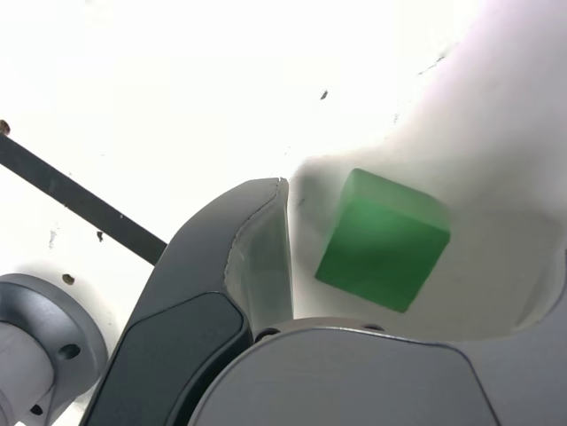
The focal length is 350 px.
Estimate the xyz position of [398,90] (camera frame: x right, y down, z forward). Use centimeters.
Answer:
(5.0, -5.2, 14.5)

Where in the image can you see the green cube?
(384,240)

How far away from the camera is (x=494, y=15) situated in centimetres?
12.9

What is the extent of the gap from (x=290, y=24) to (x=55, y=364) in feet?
0.83

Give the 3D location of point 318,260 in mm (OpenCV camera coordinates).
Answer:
(20, 25, 184)

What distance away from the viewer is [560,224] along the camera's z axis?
0.15 m

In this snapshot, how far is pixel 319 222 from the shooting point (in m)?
0.17

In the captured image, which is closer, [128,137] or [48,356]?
[128,137]

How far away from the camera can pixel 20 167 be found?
20.3 centimetres

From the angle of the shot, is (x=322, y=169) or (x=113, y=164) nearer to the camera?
(x=322, y=169)

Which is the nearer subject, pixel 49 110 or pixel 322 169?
pixel 322 169

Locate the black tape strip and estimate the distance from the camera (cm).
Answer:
(80, 196), 20.2 cm

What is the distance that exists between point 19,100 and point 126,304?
0.13m

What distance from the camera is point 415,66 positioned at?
0.14 metres

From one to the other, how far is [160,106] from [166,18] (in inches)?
1.55

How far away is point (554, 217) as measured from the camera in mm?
150

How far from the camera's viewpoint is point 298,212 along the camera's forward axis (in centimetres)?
17.6

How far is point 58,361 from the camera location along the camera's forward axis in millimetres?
231

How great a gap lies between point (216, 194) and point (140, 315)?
0.11 meters
